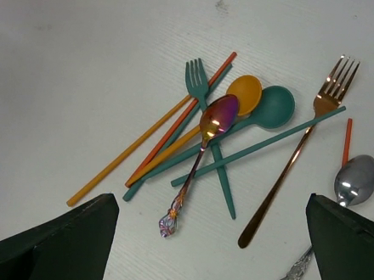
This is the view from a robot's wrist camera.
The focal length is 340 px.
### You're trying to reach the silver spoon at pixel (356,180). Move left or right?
right

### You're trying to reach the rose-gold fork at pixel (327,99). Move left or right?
right

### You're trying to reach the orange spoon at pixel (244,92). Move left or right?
right

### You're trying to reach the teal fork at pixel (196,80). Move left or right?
left

